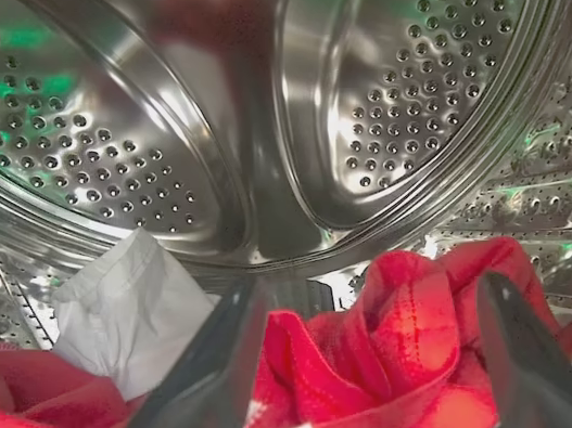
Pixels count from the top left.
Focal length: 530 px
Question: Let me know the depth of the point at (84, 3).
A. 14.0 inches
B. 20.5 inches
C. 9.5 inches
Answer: A.

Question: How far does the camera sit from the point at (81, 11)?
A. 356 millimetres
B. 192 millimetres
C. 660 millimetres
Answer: A.

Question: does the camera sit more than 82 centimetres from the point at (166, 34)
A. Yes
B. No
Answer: B.

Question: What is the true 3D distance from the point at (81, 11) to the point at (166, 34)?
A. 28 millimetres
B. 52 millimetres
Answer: B.

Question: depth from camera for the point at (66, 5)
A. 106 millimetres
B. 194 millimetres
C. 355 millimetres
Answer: C.

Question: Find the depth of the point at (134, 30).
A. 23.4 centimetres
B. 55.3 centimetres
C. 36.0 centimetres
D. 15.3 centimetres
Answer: C.

